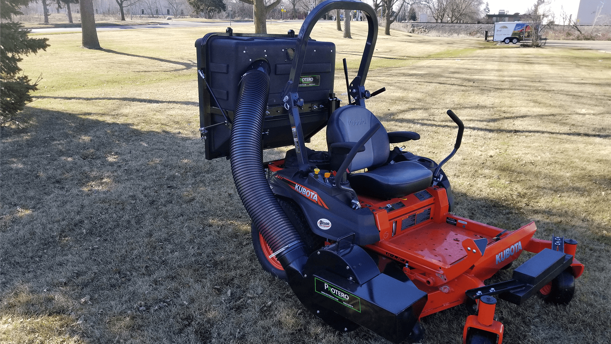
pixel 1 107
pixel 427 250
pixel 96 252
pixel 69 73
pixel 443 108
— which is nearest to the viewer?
pixel 427 250

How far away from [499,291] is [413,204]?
99cm

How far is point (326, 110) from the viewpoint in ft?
13.8

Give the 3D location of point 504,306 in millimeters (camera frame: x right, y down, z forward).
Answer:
(1456, 983, 3119)

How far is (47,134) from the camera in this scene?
7348 millimetres

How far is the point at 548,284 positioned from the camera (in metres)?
3.13

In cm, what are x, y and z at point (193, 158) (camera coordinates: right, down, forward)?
(-166, -20, 632)

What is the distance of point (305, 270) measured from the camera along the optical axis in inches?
109

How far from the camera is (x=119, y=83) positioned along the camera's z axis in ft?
41.7

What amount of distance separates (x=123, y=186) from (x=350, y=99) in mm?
3075

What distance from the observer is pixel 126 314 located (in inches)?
121

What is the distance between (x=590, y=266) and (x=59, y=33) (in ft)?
104

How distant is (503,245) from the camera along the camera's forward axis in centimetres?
287

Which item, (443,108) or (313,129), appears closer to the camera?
(313,129)

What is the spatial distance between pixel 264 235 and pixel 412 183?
115cm

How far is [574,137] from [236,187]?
22.7 ft

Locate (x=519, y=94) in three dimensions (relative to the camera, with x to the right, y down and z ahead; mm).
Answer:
(5721, -2060, 11383)

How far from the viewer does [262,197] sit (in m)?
3.08

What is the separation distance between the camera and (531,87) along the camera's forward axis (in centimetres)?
1247

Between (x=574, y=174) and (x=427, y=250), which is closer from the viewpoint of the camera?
(x=427, y=250)

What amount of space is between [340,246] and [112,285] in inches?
77.8

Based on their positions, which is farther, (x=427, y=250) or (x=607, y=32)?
(x=607, y=32)

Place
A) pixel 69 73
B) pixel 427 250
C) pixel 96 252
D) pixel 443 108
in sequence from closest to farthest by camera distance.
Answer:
pixel 427 250
pixel 96 252
pixel 443 108
pixel 69 73
